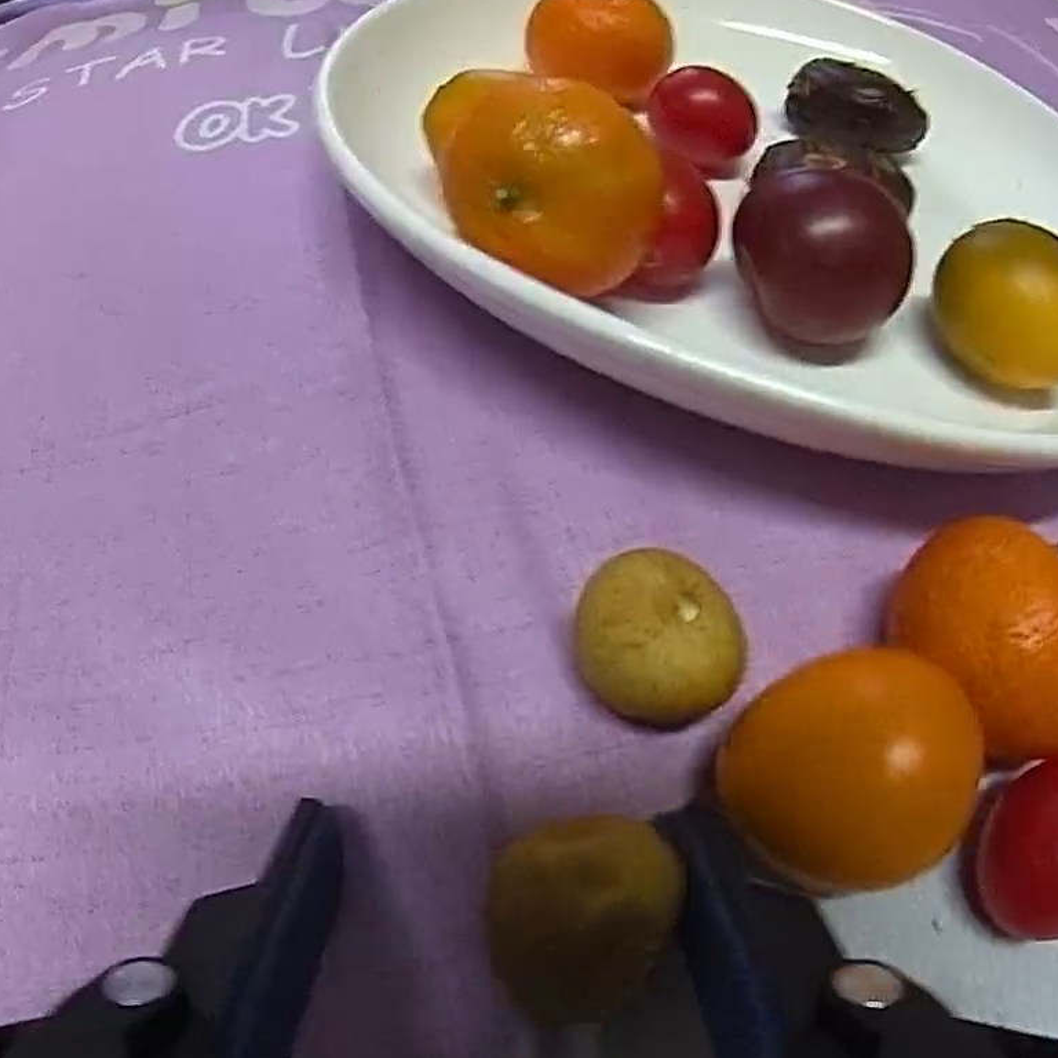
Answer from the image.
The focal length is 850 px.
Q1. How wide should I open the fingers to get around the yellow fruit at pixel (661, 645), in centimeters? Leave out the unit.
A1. 2.5

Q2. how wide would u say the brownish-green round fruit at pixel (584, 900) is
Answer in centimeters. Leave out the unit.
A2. 2.5

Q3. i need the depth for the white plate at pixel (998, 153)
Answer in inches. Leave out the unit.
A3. 9.1

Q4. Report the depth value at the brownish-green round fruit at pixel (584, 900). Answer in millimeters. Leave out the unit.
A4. 101

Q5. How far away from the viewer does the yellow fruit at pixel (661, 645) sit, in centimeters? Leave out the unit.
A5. 11.8

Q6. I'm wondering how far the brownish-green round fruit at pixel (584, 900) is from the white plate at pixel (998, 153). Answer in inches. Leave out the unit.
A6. 11.5

